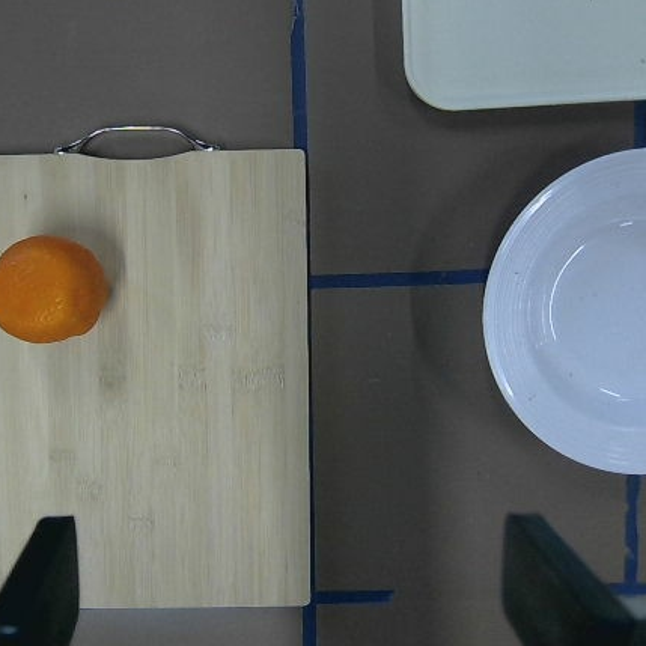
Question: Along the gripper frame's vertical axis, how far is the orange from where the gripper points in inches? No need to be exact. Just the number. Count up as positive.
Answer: 1

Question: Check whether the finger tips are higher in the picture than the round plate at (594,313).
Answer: no

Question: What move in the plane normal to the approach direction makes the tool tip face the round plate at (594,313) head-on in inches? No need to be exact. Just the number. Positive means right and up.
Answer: [10, 0]

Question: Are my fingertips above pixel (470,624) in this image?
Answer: yes

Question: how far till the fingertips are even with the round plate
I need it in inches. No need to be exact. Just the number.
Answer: 14

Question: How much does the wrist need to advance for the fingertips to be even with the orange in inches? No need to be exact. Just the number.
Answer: 11

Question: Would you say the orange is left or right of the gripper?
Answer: left

